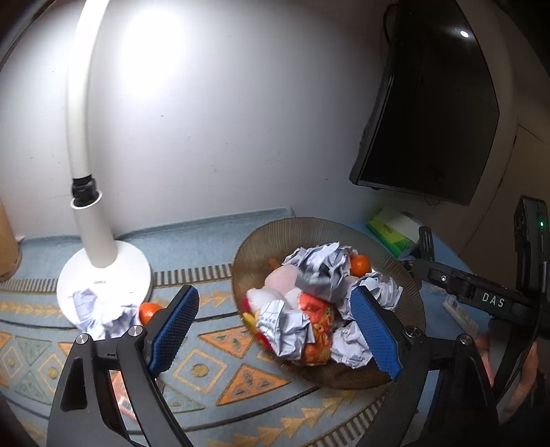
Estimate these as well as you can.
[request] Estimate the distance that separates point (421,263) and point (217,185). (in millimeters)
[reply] Just about 299 millimeters.
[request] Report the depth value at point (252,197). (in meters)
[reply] The depth is 0.367 meters.
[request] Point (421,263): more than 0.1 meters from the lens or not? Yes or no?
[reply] yes
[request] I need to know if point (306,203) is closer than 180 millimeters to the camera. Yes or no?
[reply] no
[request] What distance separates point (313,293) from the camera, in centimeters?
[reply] Roughly 21.7 centimeters from the viewpoint.
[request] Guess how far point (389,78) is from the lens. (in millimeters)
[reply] Depth: 198 millimeters.
